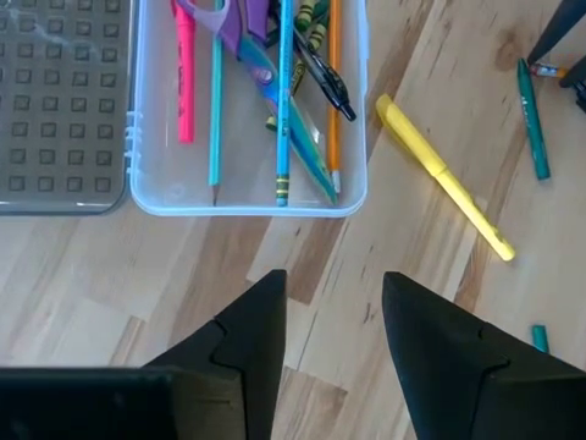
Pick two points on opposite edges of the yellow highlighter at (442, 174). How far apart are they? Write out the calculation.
Real size ≈ 13.7 cm
Opposite edges: (377, 100), (514, 256)
Size in the image = sqrt((514 - 377)^2 + (256 - 100)^2) = 208 px
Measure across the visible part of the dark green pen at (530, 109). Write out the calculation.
Real size ≈ 8.8 cm
Opposite edges: (520, 59), (544, 179)
Size in the image = sqrt((544 - 520)^2 + (179 - 59)^2) = 122 px
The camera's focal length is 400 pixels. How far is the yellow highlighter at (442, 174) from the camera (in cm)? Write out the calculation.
Distance from the camera = focal length * real size / size in the image = 400 * 13.7 / 208 = 26.3 cm
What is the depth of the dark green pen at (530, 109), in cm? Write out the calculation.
Distance from the camera = focal length * real size / size in the image = 400 * 8.8 / 122 = 28.9 cm
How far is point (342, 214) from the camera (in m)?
0.23
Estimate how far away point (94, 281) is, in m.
0.24
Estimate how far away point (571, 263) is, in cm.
27.1
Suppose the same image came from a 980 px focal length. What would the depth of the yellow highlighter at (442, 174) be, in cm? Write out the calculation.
Distance from the camera = focal length * real size / size in the image = 980 * 13.7 / 208 = 64.5 cm
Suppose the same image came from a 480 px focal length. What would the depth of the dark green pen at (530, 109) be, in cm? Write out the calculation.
Distance from the camera = focal length * real size / size in the image = 480 * 8.8 / 122 = 34.6 cm
